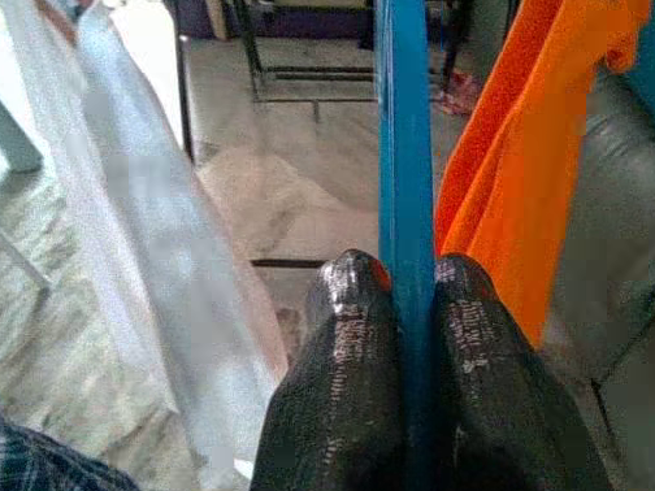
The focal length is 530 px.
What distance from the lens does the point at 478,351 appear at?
65 mm

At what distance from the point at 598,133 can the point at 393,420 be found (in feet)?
2.620

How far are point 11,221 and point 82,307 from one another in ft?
1.154

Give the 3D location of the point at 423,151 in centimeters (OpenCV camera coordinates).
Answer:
(1.7, -1.7, 9.4)

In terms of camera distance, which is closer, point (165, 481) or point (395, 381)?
point (395, 381)

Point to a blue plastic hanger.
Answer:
[404, 103]

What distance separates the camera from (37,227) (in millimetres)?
1208

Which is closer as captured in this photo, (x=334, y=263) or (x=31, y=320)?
(x=334, y=263)

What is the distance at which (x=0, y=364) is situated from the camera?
0.961 m

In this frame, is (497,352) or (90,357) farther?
(90,357)

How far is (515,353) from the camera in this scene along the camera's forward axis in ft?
0.211

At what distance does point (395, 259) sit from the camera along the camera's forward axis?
8.5 centimetres

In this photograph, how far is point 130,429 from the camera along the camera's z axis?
0.857 meters

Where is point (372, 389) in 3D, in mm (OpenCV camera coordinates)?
(5, 17, 61)

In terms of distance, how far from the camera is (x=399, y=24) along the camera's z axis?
109mm

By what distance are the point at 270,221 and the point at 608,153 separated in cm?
73.1

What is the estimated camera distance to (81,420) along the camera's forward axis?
872 millimetres

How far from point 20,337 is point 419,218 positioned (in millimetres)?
1095
